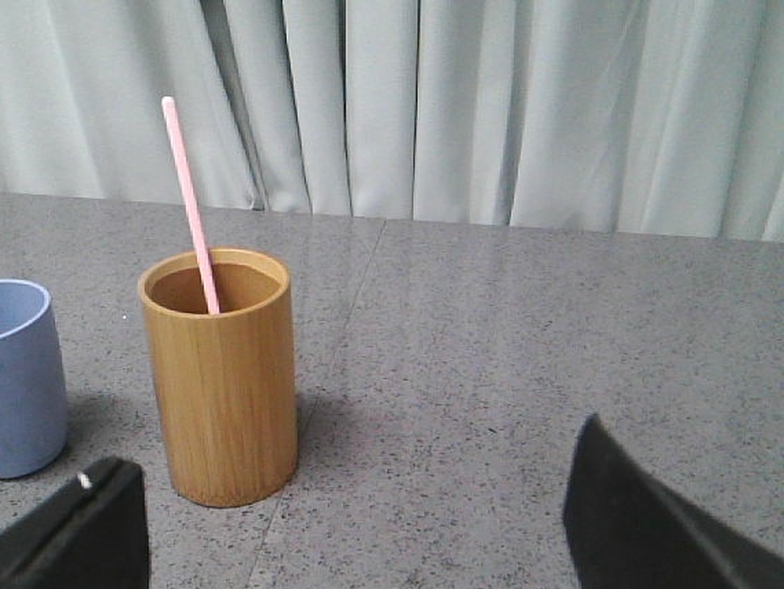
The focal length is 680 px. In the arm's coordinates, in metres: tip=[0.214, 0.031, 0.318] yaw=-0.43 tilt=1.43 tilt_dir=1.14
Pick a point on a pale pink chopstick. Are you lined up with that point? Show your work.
Pale pink chopstick: pixel (190, 202)
Where the gripper would land if lowered vertically: below the image
Gap right in the image ≈ -0.089 m
Gap up in the image ≈ 0.282 m
Image right, in the arm's axes = (cos(yaw), sin(yaw)) = (cos(-0.43), sin(-0.43)) = (0.909, -0.417)
Image up, in the arm's axes = (-sin(yaw), cos(yaw)) = (0.417, 0.909)
Move = gap right × image right + gap up × image up = -0.089 × (0.909, -0.417) + 0.282 × (0.417, 0.909) = (0.037, 0.293) m
Goal = tip + move = (0.214, 0.031) + (0.037, 0.293) = (0.251, 0.324) m
Distance to move = √(0.037² + 0.293²) = 0.295 m
Lined up (within 0.02 m)? 0.295 ≥ 0.02, so no
